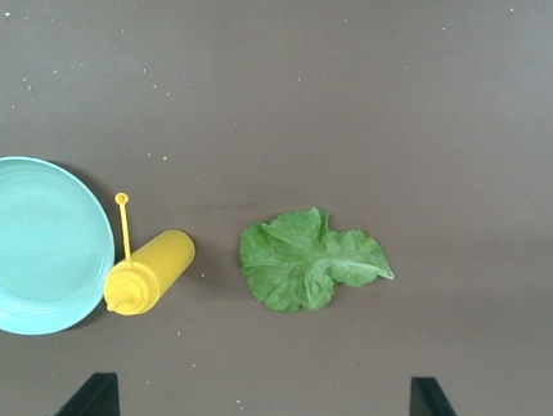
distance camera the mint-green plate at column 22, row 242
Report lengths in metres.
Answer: Roughly 0.572 m from the viewpoint.
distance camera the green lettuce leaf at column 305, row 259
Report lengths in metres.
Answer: Roughly 0.549 m from the viewpoint.
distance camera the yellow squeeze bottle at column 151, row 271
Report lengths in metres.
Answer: Roughly 0.430 m from the viewpoint.
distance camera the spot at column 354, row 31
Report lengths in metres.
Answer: Roughly 0.516 m from the viewpoint.
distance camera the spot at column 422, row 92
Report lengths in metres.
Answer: Roughly 0.521 m from the viewpoint.
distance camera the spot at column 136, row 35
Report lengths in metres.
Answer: Roughly 0.533 m from the viewpoint.
